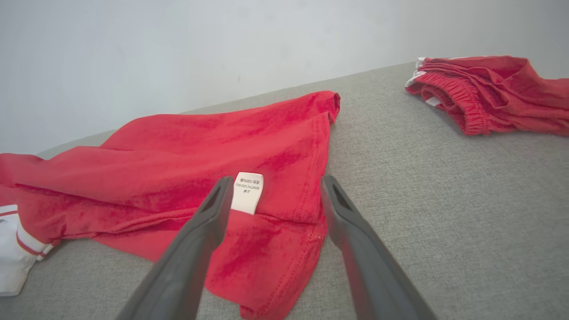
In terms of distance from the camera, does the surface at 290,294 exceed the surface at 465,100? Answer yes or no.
no
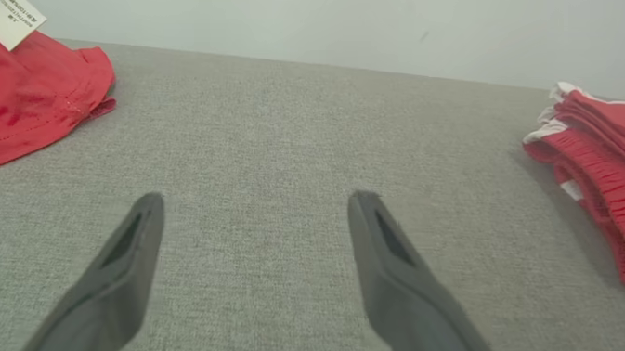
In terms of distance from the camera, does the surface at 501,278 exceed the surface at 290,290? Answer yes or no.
yes
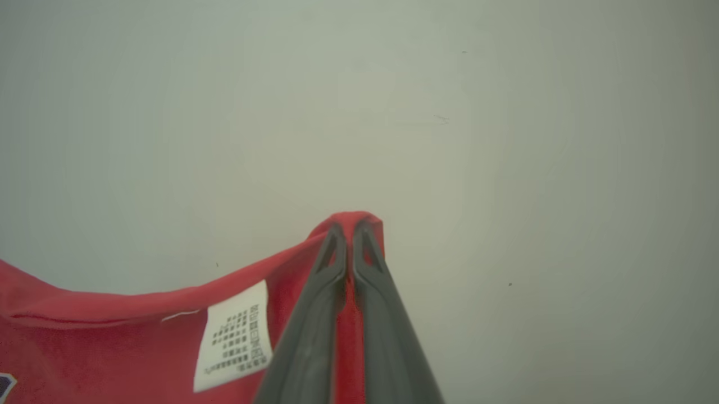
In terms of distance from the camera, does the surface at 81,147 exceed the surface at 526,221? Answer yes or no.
yes
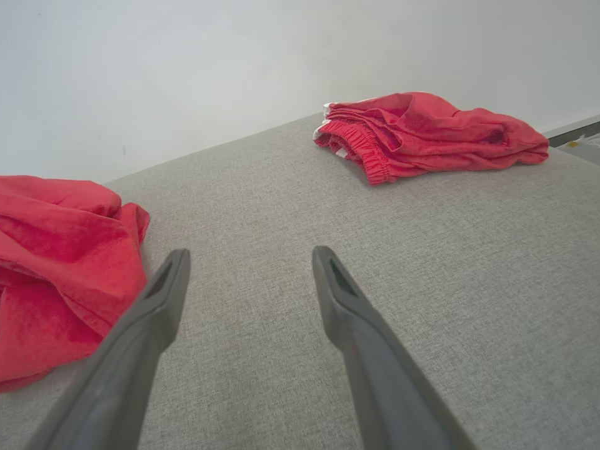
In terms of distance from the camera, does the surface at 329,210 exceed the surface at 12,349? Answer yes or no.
yes
